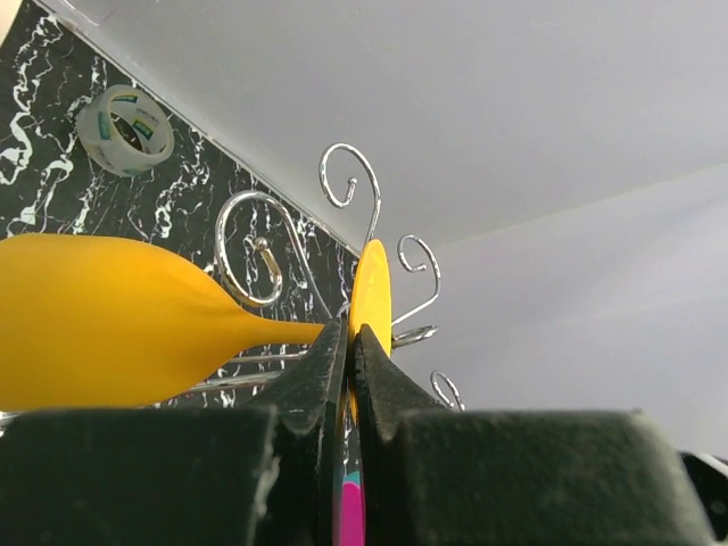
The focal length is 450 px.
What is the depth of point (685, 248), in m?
0.756
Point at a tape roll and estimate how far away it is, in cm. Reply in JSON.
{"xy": [138, 135], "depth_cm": 56.2}
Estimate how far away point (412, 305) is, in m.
1.021
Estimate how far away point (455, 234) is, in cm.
100.3
